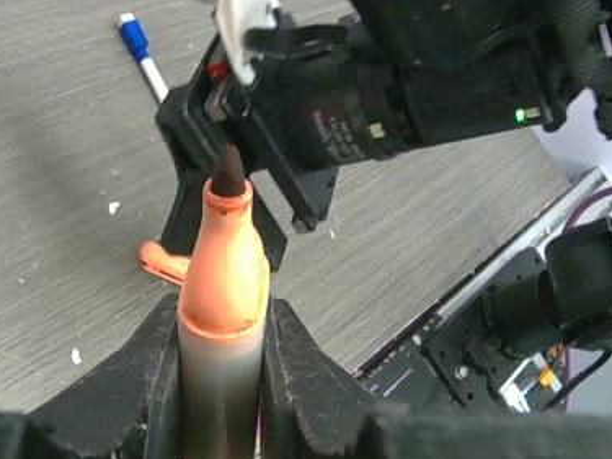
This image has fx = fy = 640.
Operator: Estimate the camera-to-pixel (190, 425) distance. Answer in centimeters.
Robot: 11.5 centimetres
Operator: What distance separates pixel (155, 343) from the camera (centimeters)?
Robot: 10.7 centimetres
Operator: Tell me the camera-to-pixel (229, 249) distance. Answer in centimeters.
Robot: 9.7 centimetres
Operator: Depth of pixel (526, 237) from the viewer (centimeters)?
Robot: 67.7 centimetres
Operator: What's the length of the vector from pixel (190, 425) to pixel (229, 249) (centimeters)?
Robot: 3.9 centimetres
